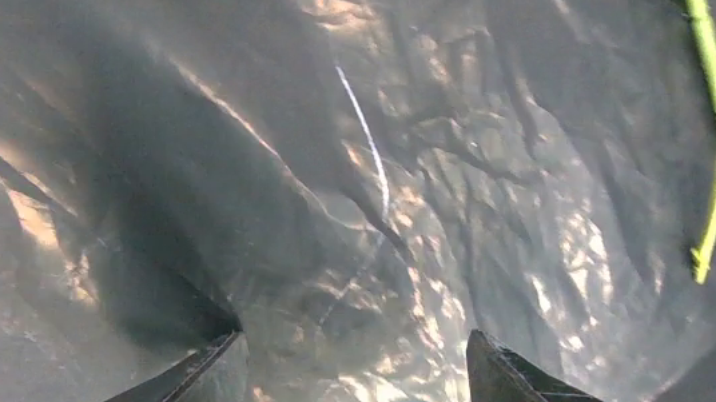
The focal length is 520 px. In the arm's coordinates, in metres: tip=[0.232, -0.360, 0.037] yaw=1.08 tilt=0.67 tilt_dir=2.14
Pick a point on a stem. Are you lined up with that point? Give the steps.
Stem: pixel (701, 254)
Going straight down, the gripper lands at: (333, 322)
Error right in the image ≈ 0.164 m
Error up in the image ≈ 0.006 m
Image right, in the arm's axes = (cos(yaw), sin(yaw)) = (cos(1.08), sin(1.08)) = (0.471, 0.882)
Image up, in the arm's axes = (-sin(yaw), cos(yaw)) = (-0.882, 0.471)
Move = error right * image right + error up * image up = 0.164 * (0.471, 0.882) + 0.006 * (-0.882, 0.471) = (0.072, 0.147) m
Target = tip + move = (0.232, -0.360) + (0.072, 0.147) = (0.304, -0.213) m
Distance to move = sqrt(0.072^2 + 0.147^2) = 0.164 m
Lined up (within 0.02 m)? 0.164 >= 0.02, so no
